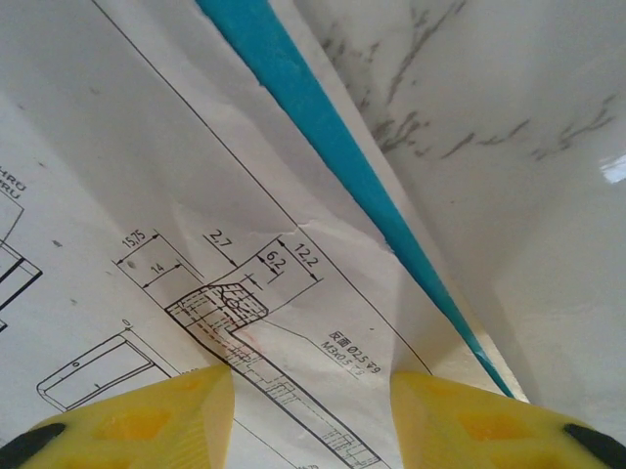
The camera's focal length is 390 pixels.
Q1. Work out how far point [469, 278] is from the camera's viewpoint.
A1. 69 millimetres

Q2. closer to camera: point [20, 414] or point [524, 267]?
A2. point [524, 267]

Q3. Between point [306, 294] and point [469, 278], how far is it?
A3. 30 millimetres

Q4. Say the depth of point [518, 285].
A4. 68 millimetres

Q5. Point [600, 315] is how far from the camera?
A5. 68 millimetres

